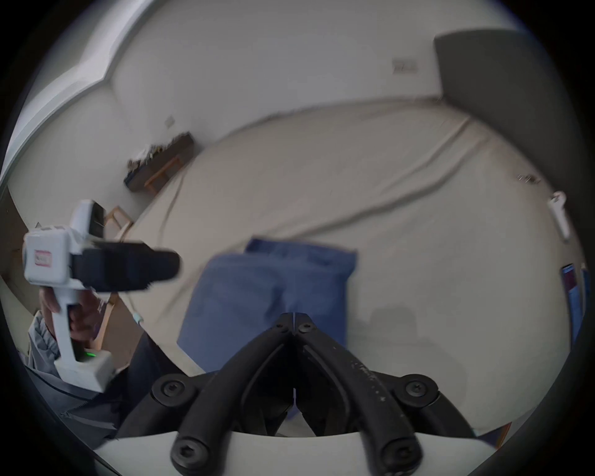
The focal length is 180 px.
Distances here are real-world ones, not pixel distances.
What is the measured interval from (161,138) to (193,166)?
1.366m

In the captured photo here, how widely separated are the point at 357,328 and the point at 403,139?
1.615 ft

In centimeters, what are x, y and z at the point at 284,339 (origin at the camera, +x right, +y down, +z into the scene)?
(-0.7, 5.0, 7.8)

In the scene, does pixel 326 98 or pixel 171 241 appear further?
pixel 326 98

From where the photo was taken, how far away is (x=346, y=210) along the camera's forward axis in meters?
0.287

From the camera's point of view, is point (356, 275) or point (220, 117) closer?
point (356, 275)

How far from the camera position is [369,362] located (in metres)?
0.144

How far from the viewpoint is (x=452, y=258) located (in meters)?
0.171

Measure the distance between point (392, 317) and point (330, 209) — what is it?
20.0 cm

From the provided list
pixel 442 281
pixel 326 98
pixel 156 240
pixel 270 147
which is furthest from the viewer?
pixel 326 98

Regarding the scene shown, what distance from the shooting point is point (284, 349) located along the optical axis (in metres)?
0.076

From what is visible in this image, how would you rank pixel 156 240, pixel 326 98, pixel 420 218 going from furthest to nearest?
pixel 326 98 → pixel 156 240 → pixel 420 218

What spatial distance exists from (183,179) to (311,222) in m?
0.990

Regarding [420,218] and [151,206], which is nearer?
[420,218]

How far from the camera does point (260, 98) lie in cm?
109.0

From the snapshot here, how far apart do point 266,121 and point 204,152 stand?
595 millimetres

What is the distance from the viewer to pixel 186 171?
104.8 centimetres

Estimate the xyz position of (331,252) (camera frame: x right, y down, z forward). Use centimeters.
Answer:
(4.7, 1.9, 24.1)

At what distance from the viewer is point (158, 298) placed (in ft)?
1.022

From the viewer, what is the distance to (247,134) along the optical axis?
1.019 meters

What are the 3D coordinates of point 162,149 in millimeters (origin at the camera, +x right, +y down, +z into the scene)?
(-1329, -876, 1250)

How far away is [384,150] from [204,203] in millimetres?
556

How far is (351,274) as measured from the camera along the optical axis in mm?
215
